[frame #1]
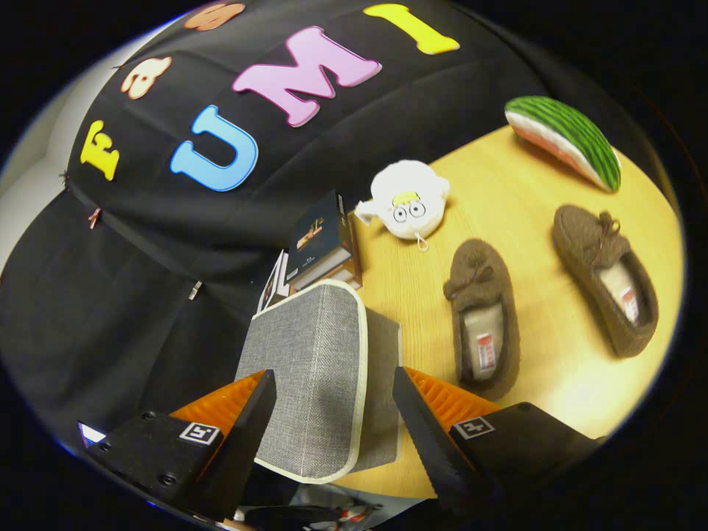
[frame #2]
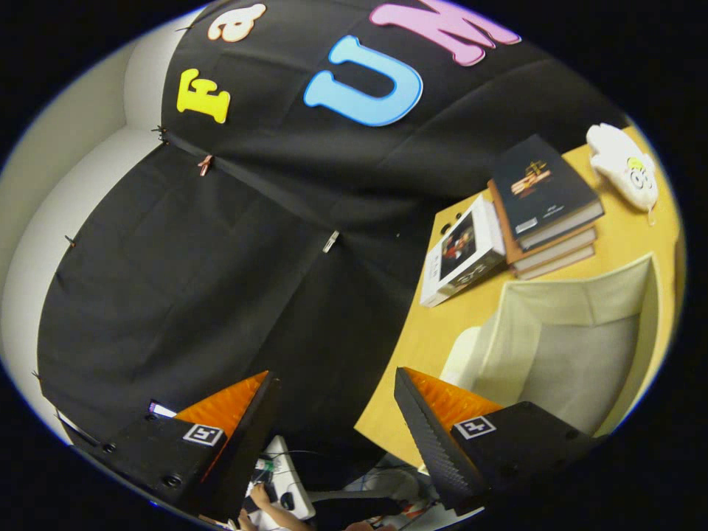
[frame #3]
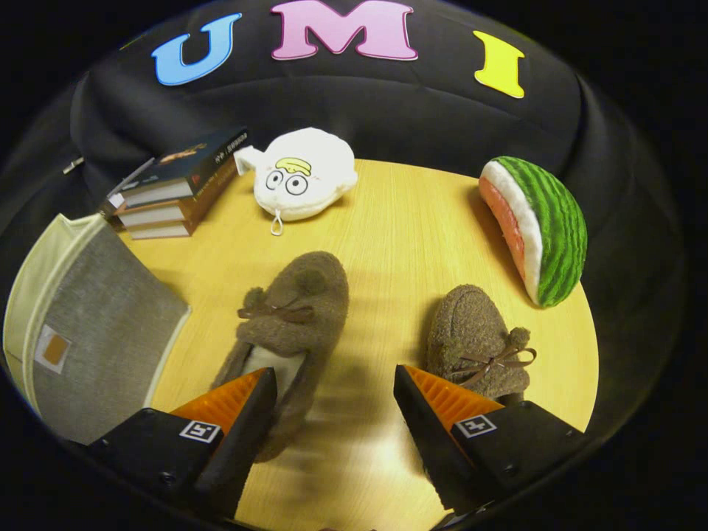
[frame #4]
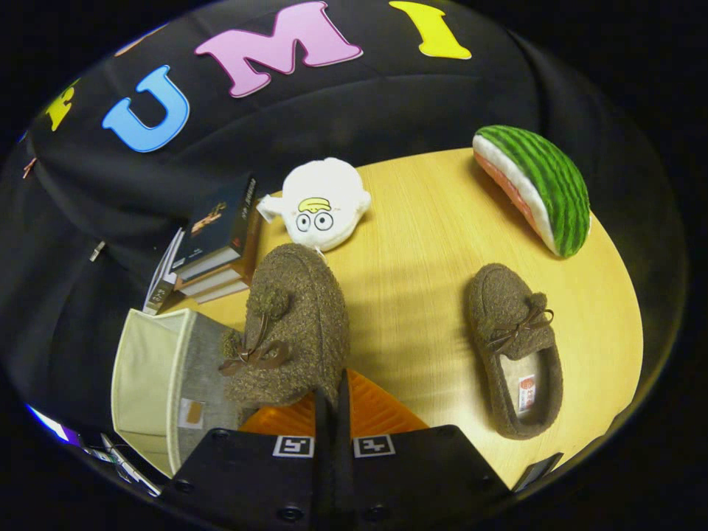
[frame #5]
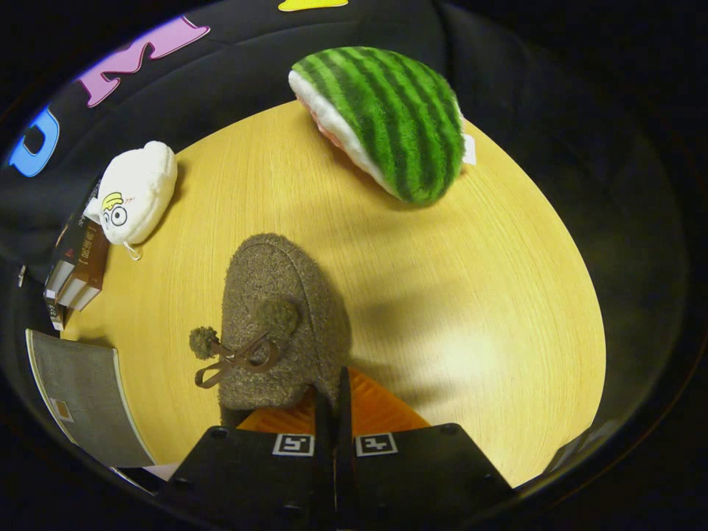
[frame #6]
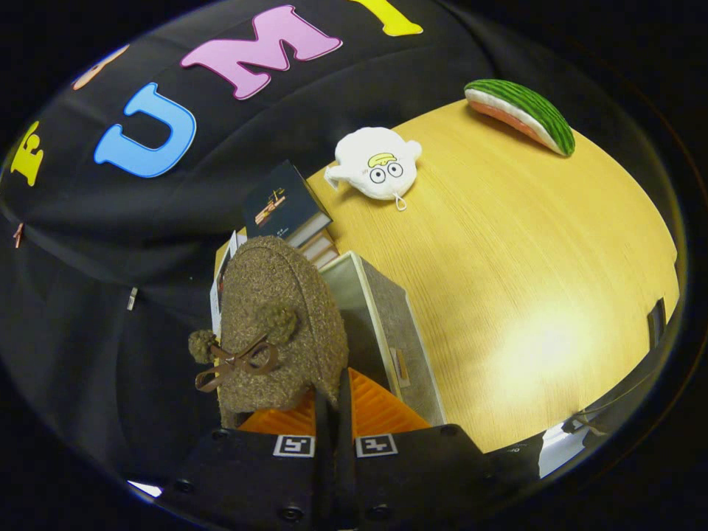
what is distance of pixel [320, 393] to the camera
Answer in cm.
Pixel [320, 393] sits 10.3 cm from the camera.
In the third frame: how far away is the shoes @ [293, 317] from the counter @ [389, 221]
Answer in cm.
The estimated distance from the shoes @ [293, 317] to the counter @ [389, 221] is 25.9 cm.
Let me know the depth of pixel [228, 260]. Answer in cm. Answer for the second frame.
Pixel [228, 260] sits 83.1 cm from the camera.
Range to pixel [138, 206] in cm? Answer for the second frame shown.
By my estimate, pixel [138, 206] is 71.3 cm from the camera.
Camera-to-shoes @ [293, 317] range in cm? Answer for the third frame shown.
The estimated depth of the shoes @ [293, 317] from the camera is 15.5 cm.
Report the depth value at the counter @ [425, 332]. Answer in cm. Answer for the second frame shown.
The counter @ [425, 332] appears at a camera distance of 58.4 cm.
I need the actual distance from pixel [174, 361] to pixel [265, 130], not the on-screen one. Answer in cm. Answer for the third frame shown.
The real-world distance between pixel [174, 361] and pixel [265, 130] is approximately 64.7 cm.
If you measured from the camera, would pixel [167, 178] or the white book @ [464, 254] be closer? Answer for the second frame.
Comparing how far pixel [167, 178] and the white book @ [464, 254] are from the camera, the nearer is the white book @ [464, 254].
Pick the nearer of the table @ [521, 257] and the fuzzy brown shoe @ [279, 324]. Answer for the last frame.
Between the table @ [521, 257] and the fuzzy brown shoe @ [279, 324], the one closer to the camera is the fuzzy brown shoe.
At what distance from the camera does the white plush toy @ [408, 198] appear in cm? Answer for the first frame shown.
The picture puts the white plush toy @ [408, 198] at a depth of 41.4 cm.
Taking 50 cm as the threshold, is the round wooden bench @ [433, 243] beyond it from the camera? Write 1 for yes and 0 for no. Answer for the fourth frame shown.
0
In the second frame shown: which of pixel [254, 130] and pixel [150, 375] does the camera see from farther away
Comparing pixel [150, 375] and pixel [254, 130], the more distant object is pixel [254, 130].
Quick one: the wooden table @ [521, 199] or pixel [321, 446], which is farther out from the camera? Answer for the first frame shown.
Between pixel [321, 446] and the wooden table @ [521, 199], the object deeper in the scene is the wooden table @ [521, 199].
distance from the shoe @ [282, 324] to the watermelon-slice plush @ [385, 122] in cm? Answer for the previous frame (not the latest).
The estimated distance from the watermelon-slice plush @ [385, 122] to the shoe @ [282, 324] is 17.3 cm.
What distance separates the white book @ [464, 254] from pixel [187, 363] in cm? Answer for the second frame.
The direct distance between the white book @ [464, 254] and pixel [187, 363] works out to 91.5 cm.
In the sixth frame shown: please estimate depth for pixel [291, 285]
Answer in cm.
Pixel [291, 285] has a depth from the camera of 13.5 cm.
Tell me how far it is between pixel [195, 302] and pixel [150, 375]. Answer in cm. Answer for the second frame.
The distance of pixel [195, 302] from pixel [150, 375] is about 38.6 cm.
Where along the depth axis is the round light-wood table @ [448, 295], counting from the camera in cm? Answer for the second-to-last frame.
The distance between the lens and the round light-wood table @ [448, 295] is 17.7 cm.
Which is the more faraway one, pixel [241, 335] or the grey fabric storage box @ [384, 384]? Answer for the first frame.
Between pixel [241, 335] and the grey fabric storage box @ [384, 384], the one lying at greater depth is pixel [241, 335].
